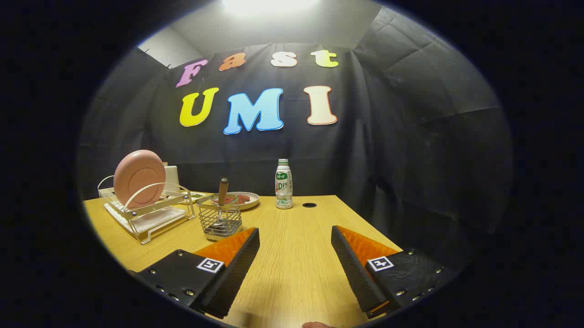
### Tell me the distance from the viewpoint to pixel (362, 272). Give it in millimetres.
Pixel (362, 272) sits 63 mm from the camera.

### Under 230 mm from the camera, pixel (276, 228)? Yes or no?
No.

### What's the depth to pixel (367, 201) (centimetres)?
The camera sees pixel (367, 201) at a depth of 75.7 cm.

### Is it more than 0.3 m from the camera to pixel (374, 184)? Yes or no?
Yes.

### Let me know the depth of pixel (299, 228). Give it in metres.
In this image, the depth of pixel (299, 228) is roughly 0.338 m.

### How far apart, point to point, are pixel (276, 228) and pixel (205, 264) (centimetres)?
As the crow flies, pixel (276, 228) to pixel (205, 264) is 29.1 cm.

